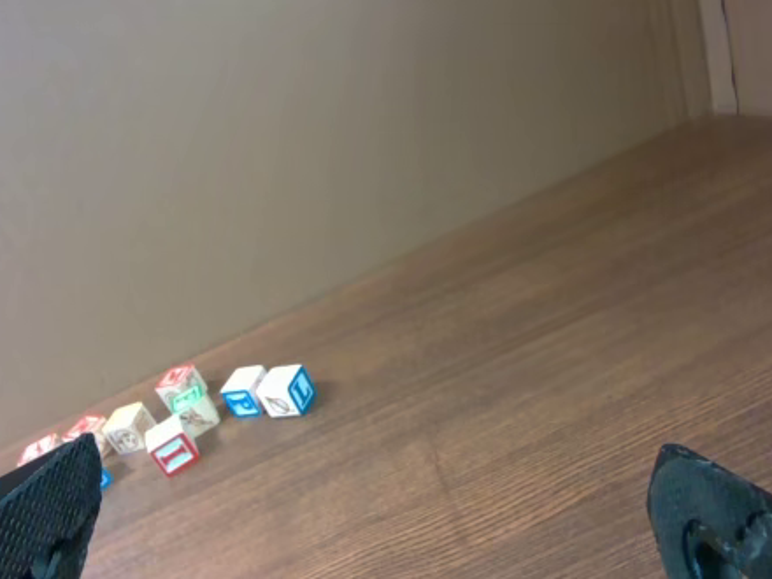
1. how far is the red-faced cube at (172, 446) away from the gripper tips
Answer in mm.
402 millimeters
2. If we only count the gripper's forward direction, how far is the blue-edged cube at (237, 392) from the fingertips? Answer in mm.
313 millimeters
3. If you want to line up with the blue-edged cube at (237, 392), is it a left or a right move?
Left
